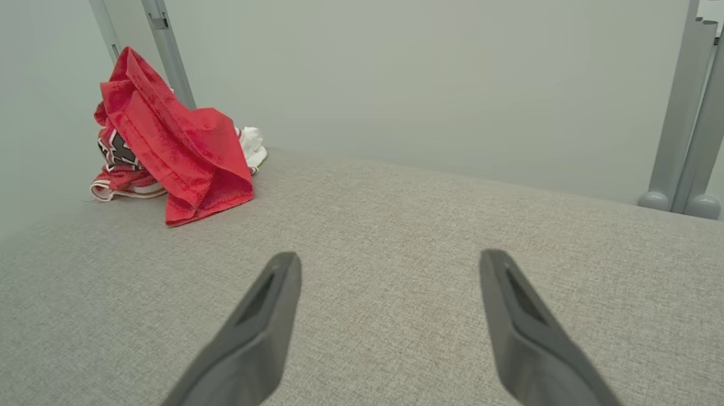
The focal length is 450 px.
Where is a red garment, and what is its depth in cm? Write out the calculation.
Pixel: (183, 140)
Edges: (135, 163), (207, 108)
Apparent span = √((207 - 135)² + (163 - 108)²) = 91 px
Physical span ≈ 8.3 cm
Depth = focal length × physical span / apparent span = 450 × 8.3 / 91 = 41.0 cm
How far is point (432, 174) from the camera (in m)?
0.44
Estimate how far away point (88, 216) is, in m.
0.42
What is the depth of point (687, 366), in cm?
21.4
